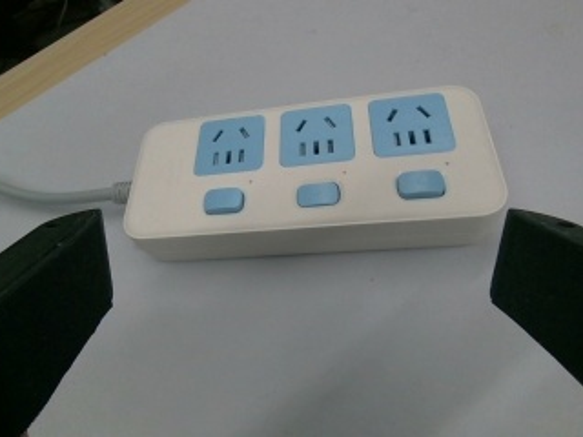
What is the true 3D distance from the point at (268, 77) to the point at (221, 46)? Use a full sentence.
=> The vector from the point at (268, 77) to the point at (221, 46) has a length of 52 mm.
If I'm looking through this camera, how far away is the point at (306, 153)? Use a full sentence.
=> The z-distance from the camera to the point at (306, 153) is 181 mm.
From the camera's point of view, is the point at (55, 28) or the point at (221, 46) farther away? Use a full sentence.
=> Comparing the point at (55, 28) and the point at (221, 46), the more distant object is the point at (55, 28).
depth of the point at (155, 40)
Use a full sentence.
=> From the look of it, the point at (155, 40) is 295 mm from the camera.
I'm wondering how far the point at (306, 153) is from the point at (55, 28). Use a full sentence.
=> Going straight from the point at (55, 28) to the point at (306, 153) covers 1769 mm.
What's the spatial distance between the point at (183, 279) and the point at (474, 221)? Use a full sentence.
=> In the real scene, the point at (183, 279) and the point at (474, 221) are separated by 133 mm, point to point.
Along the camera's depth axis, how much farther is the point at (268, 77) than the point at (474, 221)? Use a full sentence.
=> Taking the point at (474, 221) as the reference, the point at (268, 77) is farther away by 96 mm.
